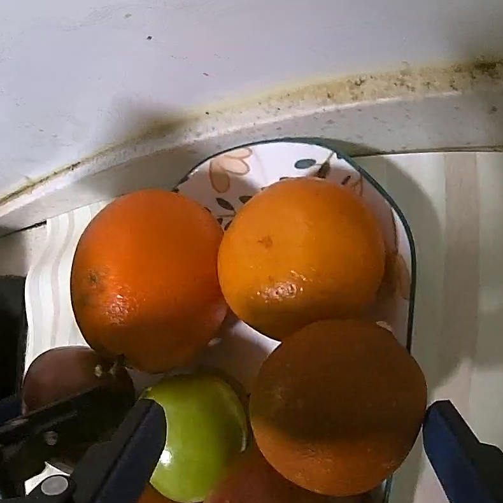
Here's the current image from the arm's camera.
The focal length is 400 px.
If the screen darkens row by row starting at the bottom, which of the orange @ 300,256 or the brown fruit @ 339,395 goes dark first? the brown fruit
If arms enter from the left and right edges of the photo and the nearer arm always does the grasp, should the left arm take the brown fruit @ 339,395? no
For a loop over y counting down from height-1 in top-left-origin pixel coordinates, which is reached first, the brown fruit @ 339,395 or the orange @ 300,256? the brown fruit
